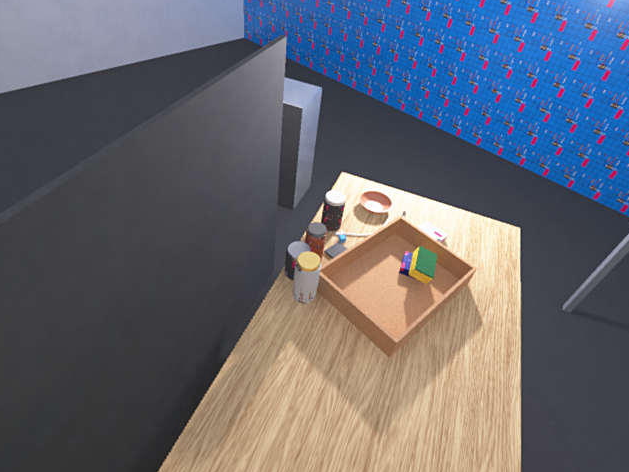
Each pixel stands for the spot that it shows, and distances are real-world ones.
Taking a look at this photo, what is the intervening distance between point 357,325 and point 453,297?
33.2 cm

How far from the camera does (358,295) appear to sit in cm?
116.9

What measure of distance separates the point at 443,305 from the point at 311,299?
1.273 feet

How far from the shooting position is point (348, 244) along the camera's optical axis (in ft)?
4.34

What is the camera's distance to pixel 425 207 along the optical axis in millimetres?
1511

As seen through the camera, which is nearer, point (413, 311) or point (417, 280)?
point (413, 311)

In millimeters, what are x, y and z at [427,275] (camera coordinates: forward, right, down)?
(1167, 334, 117)

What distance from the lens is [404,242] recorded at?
1354 mm

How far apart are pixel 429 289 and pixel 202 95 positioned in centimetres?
85.1

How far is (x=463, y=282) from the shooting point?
116.9 centimetres

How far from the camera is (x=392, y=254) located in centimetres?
130.6

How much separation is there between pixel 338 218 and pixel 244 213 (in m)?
0.41

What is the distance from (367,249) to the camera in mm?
1288

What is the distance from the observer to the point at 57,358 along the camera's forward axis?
0.83 metres

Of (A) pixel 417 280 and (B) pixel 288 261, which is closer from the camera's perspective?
(B) pixel 288 261

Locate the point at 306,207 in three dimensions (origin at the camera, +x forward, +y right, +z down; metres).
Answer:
(2.645, -0.052, -0.190)

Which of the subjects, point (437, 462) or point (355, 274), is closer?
point (437, 462)
